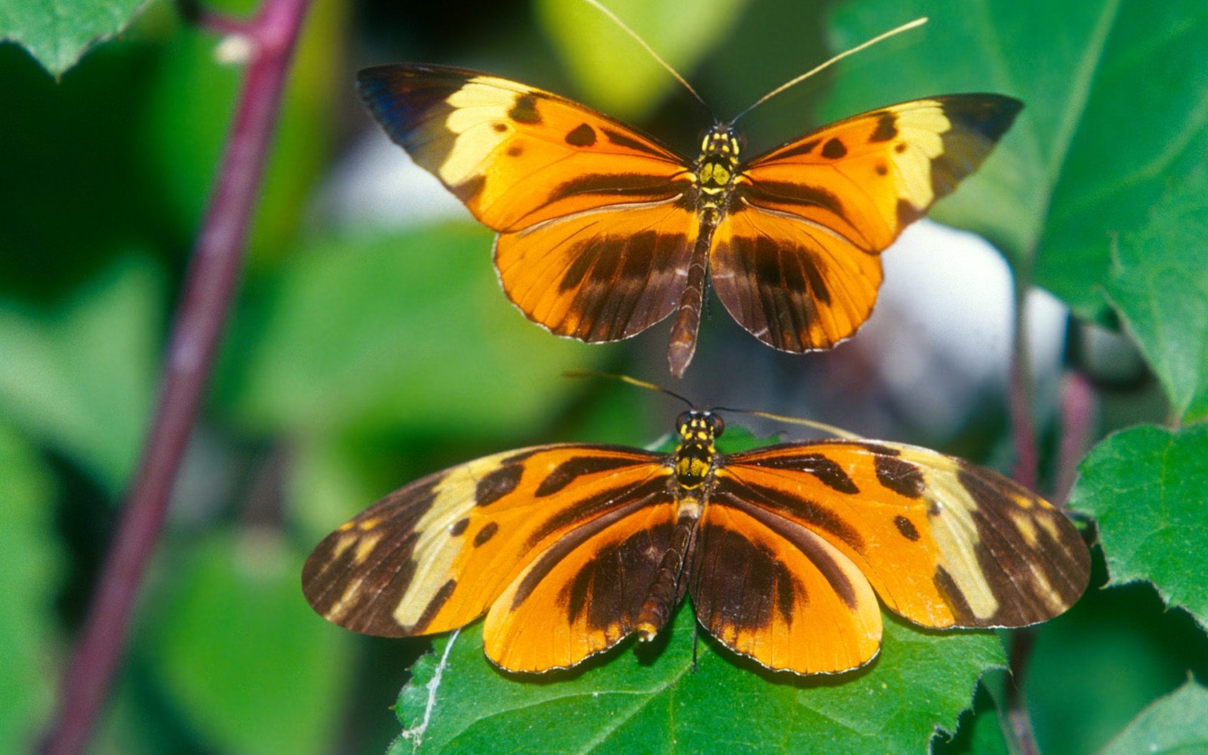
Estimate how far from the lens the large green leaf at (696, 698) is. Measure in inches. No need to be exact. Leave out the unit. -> 7
